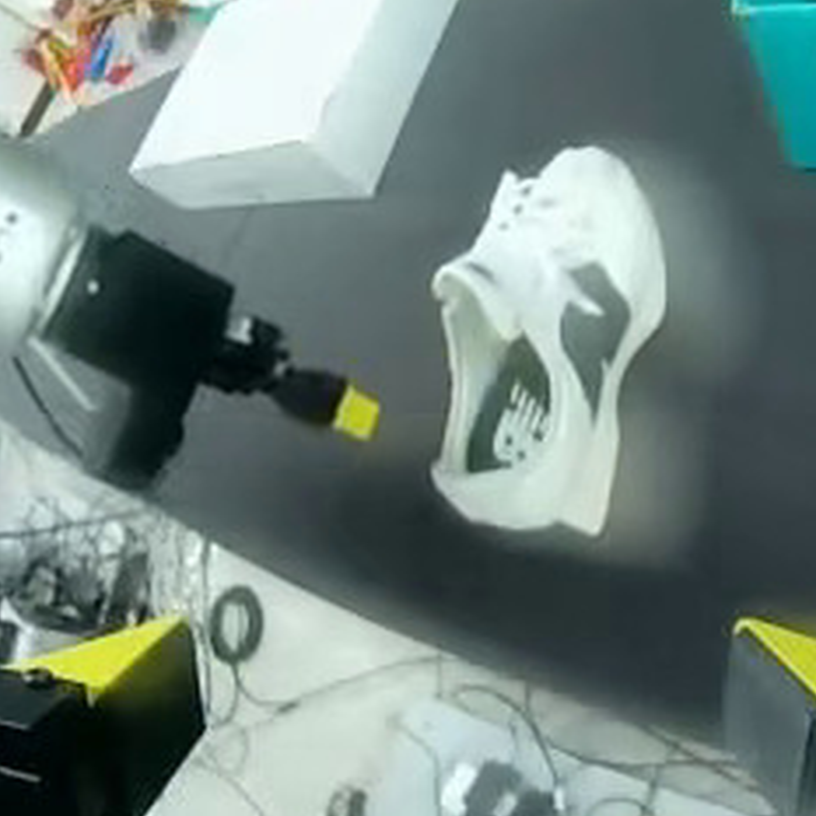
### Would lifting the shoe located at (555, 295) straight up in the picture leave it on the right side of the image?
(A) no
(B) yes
(B)

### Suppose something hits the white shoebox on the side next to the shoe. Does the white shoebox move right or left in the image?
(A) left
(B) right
(A)

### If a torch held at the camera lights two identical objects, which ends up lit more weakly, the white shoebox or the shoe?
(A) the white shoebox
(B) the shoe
(A)

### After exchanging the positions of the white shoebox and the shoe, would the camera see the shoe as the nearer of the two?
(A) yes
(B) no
(B)

